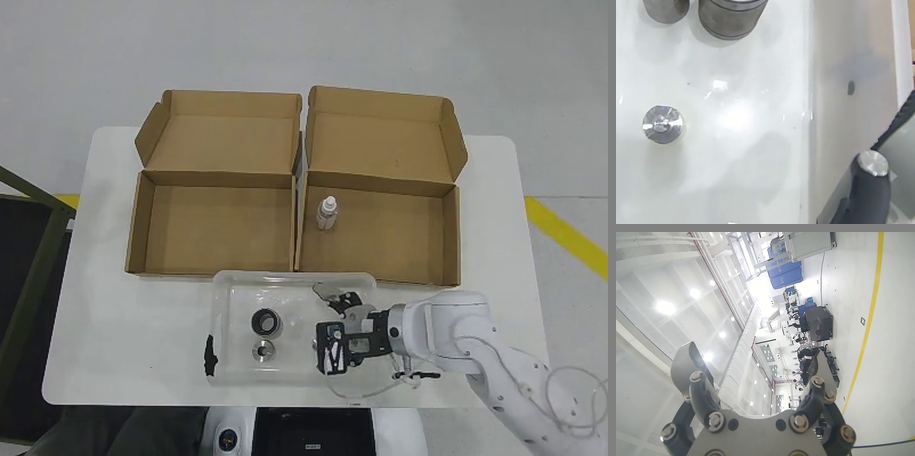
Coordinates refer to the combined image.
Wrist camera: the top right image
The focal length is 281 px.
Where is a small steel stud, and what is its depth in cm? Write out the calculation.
Pixel: (664, 124)
Edges: (642, 125), (683, 125)
Apparent size = 683 - 642 = 41 px
Actual size ≈ 2.5 cm
Depth = focal length × actual size / apparent size = 281 × 2.5 / 41 = 17.1 cm
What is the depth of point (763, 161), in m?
0.224
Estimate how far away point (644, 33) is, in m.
0.232
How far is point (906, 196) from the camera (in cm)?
8.5
